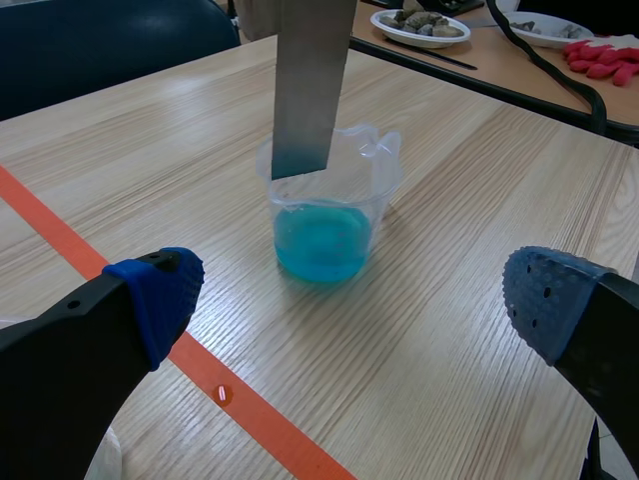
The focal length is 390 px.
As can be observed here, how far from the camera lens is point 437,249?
0.335m

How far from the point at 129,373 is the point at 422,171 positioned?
14.84 inches

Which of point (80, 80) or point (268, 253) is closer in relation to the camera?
point (268, 253)

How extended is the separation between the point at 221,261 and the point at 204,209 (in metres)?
0.066

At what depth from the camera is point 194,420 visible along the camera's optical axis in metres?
0.224

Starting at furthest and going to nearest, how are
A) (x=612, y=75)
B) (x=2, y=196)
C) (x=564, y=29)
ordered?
(x=564, y=29), (x=612, y=75), (x=2, y=196)

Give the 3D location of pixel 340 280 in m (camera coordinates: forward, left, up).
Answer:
(0.297, -0.014, -0.024)

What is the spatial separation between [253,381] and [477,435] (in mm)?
137

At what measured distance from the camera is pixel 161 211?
343mm

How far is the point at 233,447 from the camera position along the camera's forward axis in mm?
215

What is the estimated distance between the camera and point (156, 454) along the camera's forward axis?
0.690 ft

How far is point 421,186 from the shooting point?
0.397m

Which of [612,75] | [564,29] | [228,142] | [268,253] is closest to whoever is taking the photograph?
[268,253]

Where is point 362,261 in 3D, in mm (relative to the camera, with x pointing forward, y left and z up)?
(299, -31, -10)

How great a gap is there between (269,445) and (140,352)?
15.2 centimetres

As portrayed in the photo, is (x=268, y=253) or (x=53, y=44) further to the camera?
(x=53, y=44)

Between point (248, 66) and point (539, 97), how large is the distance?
43.0 centimetres

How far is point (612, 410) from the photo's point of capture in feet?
0.234

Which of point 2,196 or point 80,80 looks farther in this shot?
point 80,80

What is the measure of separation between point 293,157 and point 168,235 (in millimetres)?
145

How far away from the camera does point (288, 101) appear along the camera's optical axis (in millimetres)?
212

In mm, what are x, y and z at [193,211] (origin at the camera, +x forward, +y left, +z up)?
(345, 114, 32)

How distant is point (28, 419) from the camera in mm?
63
